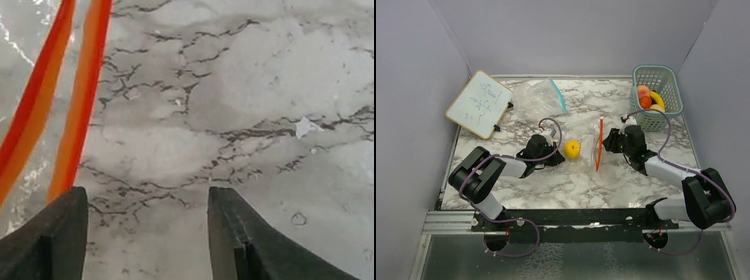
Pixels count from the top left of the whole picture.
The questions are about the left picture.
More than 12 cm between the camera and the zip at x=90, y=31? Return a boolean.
True
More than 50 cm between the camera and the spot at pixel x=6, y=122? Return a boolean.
False
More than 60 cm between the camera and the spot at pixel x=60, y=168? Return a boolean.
False
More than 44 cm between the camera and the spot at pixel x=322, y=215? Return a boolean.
False
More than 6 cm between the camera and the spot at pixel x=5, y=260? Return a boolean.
True
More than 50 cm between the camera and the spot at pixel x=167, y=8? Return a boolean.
False
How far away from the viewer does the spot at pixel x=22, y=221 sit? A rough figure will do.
24 cm.
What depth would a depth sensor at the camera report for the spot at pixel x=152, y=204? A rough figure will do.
22 cm.
